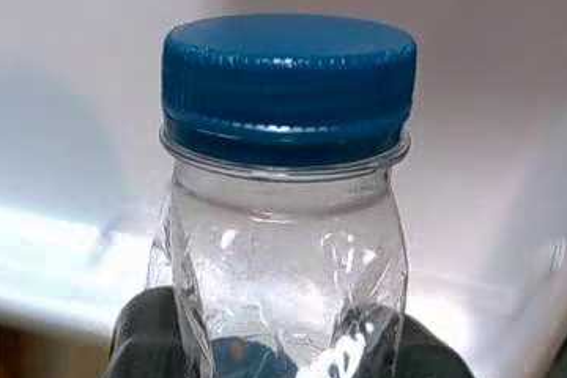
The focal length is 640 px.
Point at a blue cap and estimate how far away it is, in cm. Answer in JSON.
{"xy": [293, 90], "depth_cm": 6.4}
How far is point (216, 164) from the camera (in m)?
0.072
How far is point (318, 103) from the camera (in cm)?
6.5
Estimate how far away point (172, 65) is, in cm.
7.1
